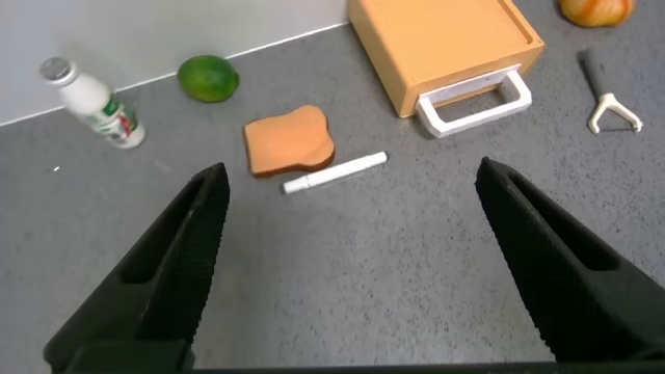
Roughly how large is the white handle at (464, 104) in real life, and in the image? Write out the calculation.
Physical size ≈ 14.7 cm
Opposite edges: (422, 119), (525, 84)
Apparent size = √((525 − 422)² + (119 − 84)²) = 109 px
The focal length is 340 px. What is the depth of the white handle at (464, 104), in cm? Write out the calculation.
Distance from the camera = focal length × physical size ÷ apparent size = 340 × 14.7 ÷ 109 = 45.9 cm
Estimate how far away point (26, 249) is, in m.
0.437
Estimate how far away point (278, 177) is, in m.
0.460
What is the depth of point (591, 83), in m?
0.490
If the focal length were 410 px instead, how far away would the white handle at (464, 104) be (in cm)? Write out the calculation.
Distance from the camera = focal length × physical size ÷ apparent size = 410 × 14.7 ÷ 109 = 55.3 cm
